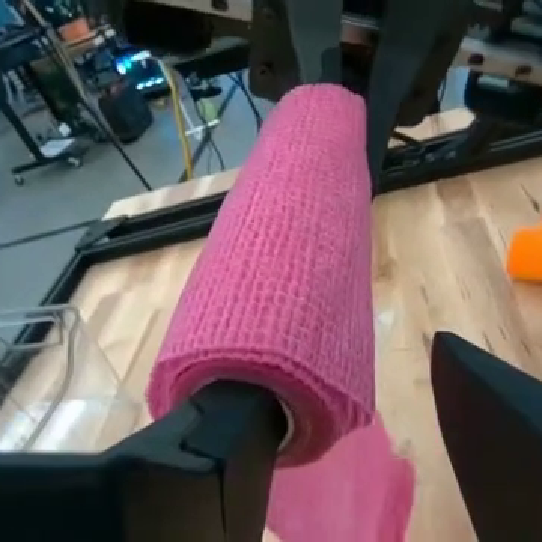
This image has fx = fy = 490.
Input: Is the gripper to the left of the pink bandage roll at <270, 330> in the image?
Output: no
